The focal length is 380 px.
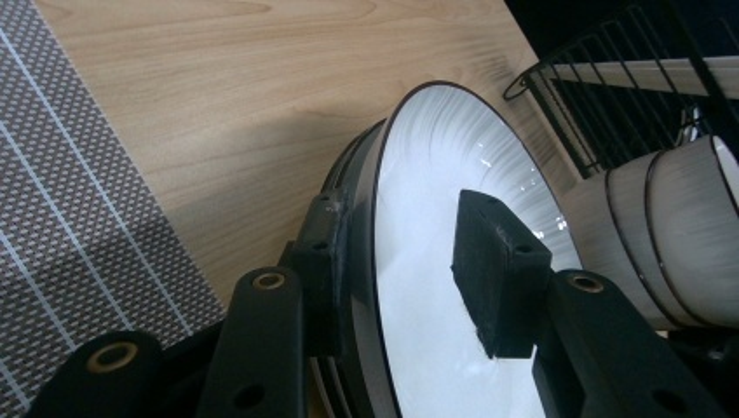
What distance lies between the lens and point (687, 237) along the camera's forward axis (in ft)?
0.654

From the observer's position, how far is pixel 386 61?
0.812 ft

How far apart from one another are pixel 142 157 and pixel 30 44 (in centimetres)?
4.6

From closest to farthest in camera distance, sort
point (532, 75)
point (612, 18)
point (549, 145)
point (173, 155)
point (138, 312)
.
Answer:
point (138, 312)
point (173, 155)
point (612, 18)
point (532, 75)
point (549, 145)

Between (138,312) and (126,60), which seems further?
(126,60)

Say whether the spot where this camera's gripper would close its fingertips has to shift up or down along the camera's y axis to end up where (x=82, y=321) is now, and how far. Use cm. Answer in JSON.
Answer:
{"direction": "down", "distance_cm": 2.3}

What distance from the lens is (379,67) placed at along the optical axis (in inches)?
9.46

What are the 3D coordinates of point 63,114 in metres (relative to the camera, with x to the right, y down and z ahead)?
(-0.096, -0.030, 0.118)

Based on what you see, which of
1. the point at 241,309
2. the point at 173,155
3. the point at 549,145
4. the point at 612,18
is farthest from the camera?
the point at 549,145

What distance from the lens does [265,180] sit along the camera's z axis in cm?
15.6

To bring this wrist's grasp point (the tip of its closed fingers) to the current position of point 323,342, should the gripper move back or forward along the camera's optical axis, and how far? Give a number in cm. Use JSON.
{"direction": "back", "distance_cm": 3.4}

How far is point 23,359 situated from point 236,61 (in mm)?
131

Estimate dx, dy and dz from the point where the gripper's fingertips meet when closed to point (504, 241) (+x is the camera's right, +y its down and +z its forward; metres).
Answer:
(0.018, -0.001, -0.035)

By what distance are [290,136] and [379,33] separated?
12.6 cm

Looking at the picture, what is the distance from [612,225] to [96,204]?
256 millimetres

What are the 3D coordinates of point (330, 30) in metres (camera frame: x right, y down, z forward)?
(-0.023, -0.106, 0.222)

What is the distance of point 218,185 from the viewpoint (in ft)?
0.466

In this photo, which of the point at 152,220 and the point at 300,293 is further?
the point at 152,220

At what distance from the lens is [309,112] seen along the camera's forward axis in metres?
0.186

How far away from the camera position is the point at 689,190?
0.201 metres

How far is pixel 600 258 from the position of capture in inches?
9.11

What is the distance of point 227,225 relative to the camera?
13.9 cm

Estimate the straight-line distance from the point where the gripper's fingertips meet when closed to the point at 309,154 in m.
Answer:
0.081

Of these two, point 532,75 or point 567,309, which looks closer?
point 567,309

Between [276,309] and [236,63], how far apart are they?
0.140 m

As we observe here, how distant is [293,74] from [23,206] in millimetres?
123

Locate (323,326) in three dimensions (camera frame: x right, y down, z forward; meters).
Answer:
(-0.010, 0.024, 0.078)
